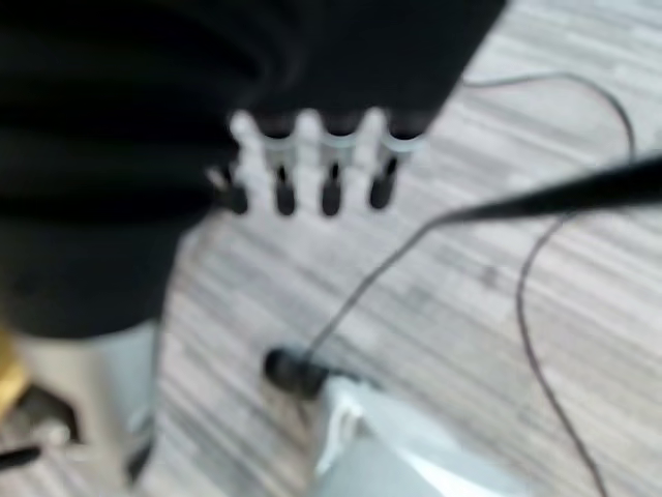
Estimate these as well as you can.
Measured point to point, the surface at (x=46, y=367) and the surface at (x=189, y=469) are 56.2 centimetres apart.
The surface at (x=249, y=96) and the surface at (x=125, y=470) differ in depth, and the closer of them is the surface at (x=249, y=96).
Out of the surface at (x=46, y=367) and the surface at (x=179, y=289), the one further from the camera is the surface at (x=179, y=289).
